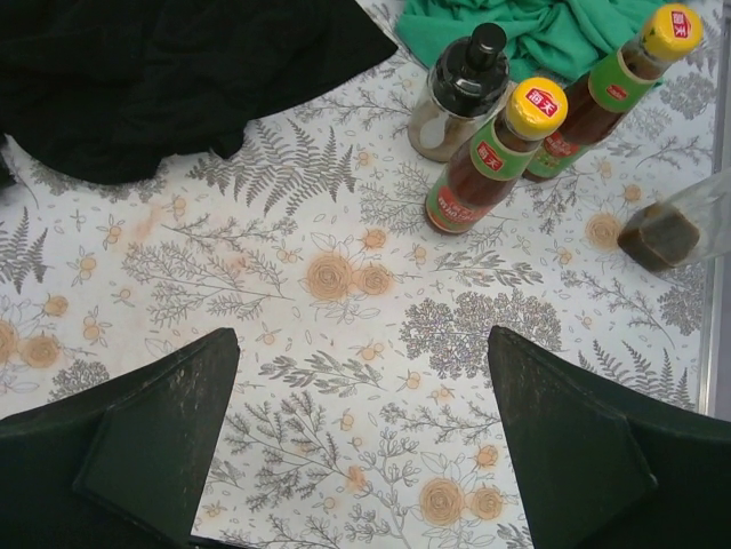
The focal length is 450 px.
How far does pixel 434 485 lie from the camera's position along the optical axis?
0.388m

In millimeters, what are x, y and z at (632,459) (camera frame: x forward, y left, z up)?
(68, -41, -27)

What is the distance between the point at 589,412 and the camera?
8.1 centimetres

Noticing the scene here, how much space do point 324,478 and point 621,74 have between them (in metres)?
0.380

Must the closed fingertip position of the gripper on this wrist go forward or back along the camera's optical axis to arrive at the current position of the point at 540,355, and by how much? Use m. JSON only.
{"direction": "back", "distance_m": 0.038}

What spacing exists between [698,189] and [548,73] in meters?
0.191

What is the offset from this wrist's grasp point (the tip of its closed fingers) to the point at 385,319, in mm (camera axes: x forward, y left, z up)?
(260, -19, -17)

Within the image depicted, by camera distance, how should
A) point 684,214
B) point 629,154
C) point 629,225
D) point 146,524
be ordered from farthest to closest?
point 629,154, point 629,225, point 684,214, point 146,524

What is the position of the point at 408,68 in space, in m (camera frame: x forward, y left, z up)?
(0.458, -0.043, 0.217)

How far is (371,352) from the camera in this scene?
1.322ft

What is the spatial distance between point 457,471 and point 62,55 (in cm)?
47.2

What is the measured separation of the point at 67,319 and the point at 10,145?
0.171 meters

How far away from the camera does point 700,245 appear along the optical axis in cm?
38.1

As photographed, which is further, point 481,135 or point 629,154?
point 629,154

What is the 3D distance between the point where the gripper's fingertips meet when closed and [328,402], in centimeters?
26.0

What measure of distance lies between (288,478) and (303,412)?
55 millimetres

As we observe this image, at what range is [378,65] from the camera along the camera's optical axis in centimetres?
45.6

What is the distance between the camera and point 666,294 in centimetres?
44.2

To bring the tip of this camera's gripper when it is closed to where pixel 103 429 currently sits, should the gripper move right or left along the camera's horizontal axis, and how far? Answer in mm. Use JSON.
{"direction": "left", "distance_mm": 42}

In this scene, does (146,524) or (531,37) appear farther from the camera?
(531,37)

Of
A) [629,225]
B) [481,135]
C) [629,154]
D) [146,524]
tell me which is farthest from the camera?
[629,154]

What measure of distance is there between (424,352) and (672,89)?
40.2 cm

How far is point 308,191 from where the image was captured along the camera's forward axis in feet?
1.392

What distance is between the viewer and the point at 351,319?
0.406 m

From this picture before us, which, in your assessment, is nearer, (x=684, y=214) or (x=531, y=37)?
(x=684, y=214)

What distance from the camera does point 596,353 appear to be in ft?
1.391

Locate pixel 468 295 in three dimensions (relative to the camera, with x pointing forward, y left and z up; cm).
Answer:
(42.1, -9.7, -1.5)
